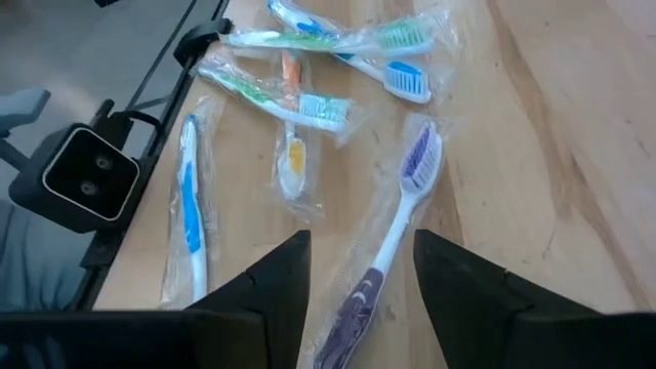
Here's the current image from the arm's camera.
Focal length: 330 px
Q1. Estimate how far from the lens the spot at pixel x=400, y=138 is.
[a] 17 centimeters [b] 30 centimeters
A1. [a] 17 centimeters

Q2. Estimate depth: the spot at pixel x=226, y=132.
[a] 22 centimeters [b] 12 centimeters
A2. [a] 22 centimeters

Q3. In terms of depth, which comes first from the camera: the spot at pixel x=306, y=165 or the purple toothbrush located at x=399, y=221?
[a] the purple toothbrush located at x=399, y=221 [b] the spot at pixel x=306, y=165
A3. [a] the purple toothbrush located at x=399, y=221

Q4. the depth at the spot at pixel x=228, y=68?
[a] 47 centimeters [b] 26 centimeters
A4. [b] 26 centimeters

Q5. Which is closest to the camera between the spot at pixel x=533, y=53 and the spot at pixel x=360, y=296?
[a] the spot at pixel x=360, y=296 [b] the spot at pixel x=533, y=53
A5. [a] the spot at pixel x=360, y=296

